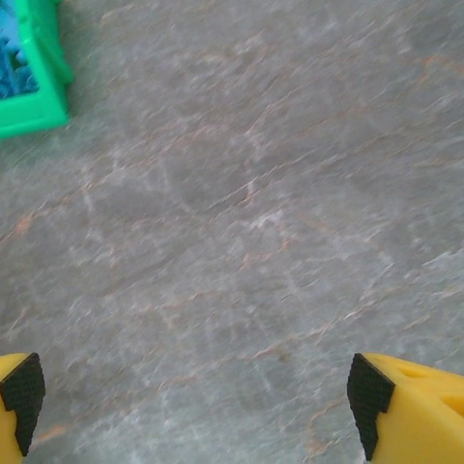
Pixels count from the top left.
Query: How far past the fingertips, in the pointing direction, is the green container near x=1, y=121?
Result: 0.243 m
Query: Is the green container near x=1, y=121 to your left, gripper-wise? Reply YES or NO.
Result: YES
